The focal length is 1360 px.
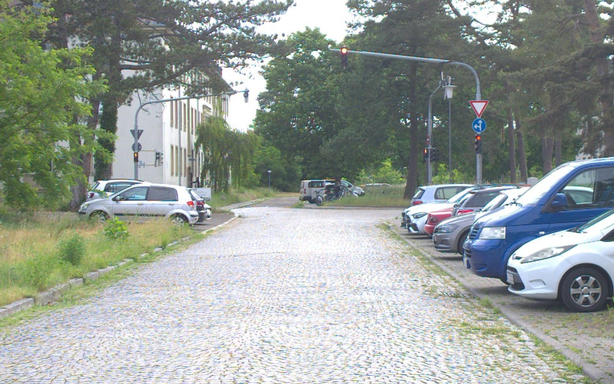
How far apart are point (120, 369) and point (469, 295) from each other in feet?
30.7

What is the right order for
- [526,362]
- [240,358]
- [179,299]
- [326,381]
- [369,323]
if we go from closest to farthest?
[326,381]
[240,358]
[526,362]
[369,323]
[179,299]

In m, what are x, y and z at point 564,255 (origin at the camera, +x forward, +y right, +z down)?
(16.93, 3.21, 0.78)

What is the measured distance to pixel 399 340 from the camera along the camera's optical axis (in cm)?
1325

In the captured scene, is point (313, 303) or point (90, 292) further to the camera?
point (90, 292)

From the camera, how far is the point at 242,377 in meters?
10.6

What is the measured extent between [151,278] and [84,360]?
10.2 m

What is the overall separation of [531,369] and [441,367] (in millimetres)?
1013

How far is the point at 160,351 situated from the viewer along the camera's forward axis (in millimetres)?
12223

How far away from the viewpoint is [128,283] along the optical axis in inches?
851

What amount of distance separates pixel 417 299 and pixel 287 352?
6.77 m

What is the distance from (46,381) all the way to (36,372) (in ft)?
2.10

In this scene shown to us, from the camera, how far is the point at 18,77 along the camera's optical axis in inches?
1566

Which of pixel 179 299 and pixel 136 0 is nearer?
pixel 179 299

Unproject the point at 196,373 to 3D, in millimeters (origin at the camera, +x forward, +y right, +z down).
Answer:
(10815, -888, 1437)

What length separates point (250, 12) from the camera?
62802 mm

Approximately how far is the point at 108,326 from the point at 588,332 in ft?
17.1

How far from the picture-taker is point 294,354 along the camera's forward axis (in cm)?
1198

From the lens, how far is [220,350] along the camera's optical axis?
12.4 meters

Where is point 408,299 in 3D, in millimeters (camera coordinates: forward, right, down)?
(18623, 1396, 1460)

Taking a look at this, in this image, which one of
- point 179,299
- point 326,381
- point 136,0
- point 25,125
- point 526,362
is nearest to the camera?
point 326,381

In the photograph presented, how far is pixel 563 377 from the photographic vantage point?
11447mm

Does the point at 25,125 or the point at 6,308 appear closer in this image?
the point at 6,308
